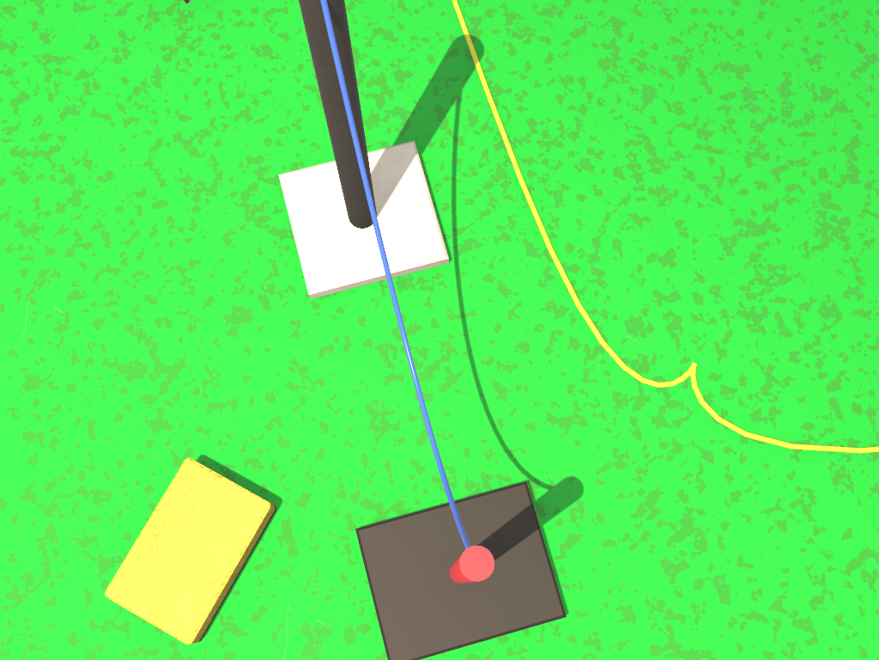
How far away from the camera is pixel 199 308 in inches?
29.48

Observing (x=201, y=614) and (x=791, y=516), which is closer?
(x=201, y=614)

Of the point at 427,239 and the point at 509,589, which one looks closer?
the point at 509,589

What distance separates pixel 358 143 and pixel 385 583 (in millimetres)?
323

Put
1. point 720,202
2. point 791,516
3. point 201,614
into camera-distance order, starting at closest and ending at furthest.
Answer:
point 201,614, point 791,516, point 720,202

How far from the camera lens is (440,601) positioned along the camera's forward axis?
26.79 inches

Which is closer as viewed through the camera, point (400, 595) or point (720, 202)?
point (400, 595)

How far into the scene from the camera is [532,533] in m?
0.693

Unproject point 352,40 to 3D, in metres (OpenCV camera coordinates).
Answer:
(-0.072, -0.239, 0.808)

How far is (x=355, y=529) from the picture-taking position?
694 mm

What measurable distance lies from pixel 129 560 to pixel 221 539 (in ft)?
0.212

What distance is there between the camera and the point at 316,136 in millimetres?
786

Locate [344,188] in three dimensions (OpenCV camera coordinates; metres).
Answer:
(-0.066, -0.099, 0.682)

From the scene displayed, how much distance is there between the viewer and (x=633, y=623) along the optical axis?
0.692 m

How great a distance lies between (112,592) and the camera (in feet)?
2.185

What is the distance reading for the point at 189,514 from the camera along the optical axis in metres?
0.680

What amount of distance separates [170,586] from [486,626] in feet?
0.717

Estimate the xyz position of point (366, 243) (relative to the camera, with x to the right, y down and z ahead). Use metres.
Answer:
(-0.055, -0.066, 0.747)

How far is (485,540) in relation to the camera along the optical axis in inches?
27.21

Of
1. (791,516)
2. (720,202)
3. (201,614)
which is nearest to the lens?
(201,614)

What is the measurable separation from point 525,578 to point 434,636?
2.93 inches

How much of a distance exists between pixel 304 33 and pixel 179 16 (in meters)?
0.105

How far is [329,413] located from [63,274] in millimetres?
235
